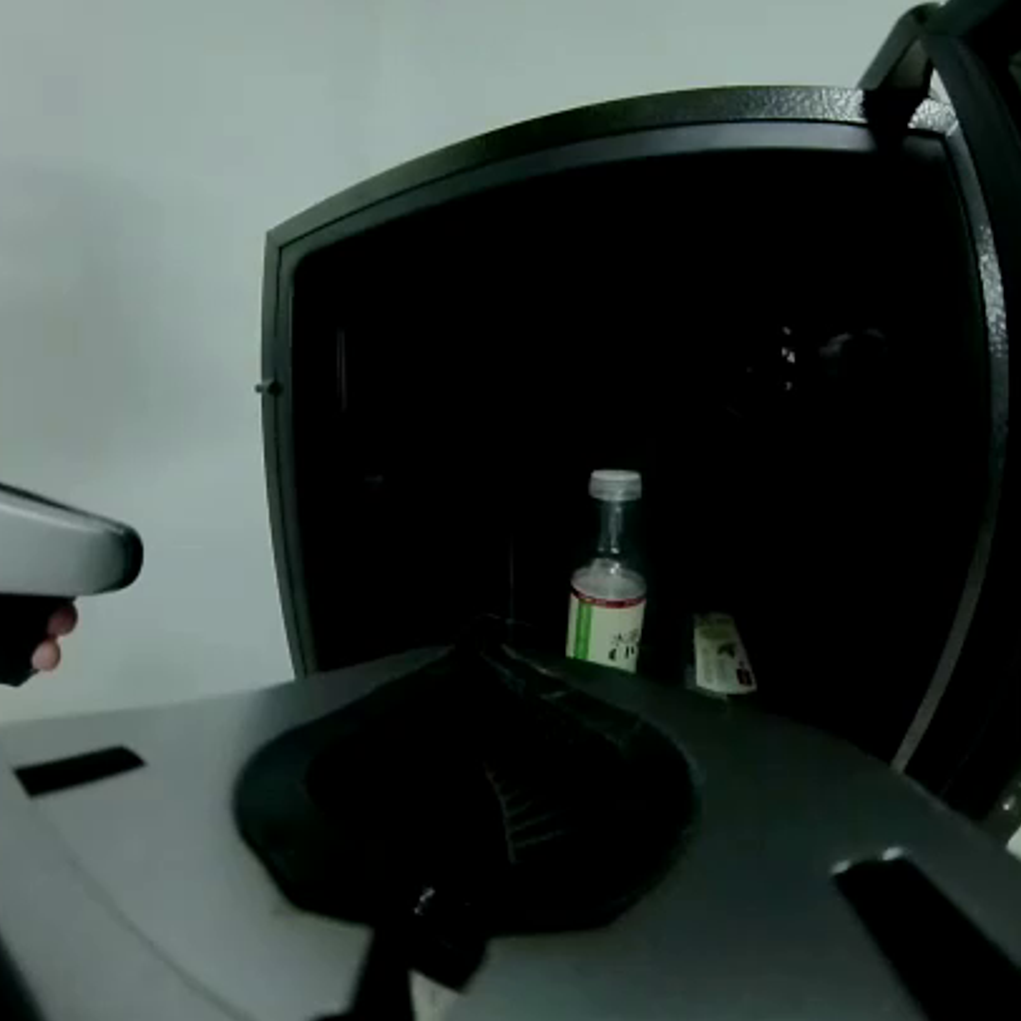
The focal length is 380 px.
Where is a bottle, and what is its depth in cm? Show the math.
Pixel: (609, 579)
Endpoints: (580, 567), (642, 573)
Size in the image = √((642 - 580)² + (573 - 567)²) = 62 px
Physical size ≈ 5.0 cm
Depth = focal length × physical size / size in the image = 380 × 5.0 / 62 = 30.6 cm
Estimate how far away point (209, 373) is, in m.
0.479
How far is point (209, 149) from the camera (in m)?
0.406
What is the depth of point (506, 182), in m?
0.142
